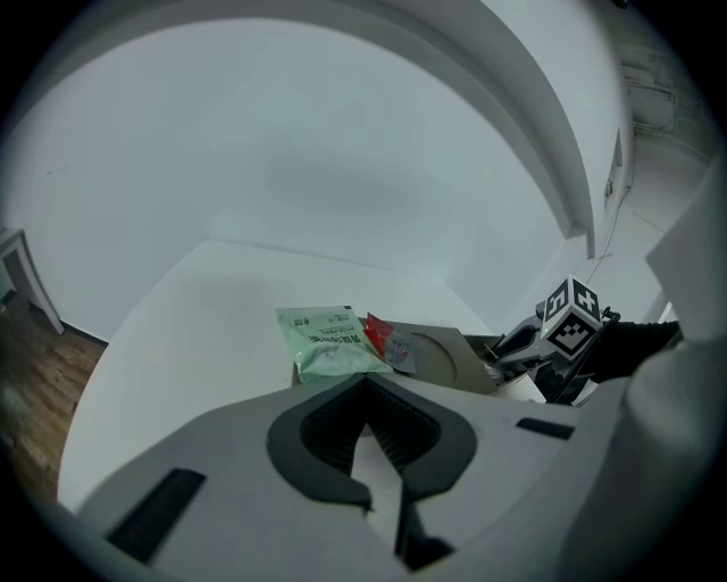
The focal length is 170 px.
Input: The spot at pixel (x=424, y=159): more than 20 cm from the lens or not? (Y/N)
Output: Y
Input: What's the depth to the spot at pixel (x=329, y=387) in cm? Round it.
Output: 8
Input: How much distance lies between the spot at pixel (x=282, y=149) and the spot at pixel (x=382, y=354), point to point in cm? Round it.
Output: 43
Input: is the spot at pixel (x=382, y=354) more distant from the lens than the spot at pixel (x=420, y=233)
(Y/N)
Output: N
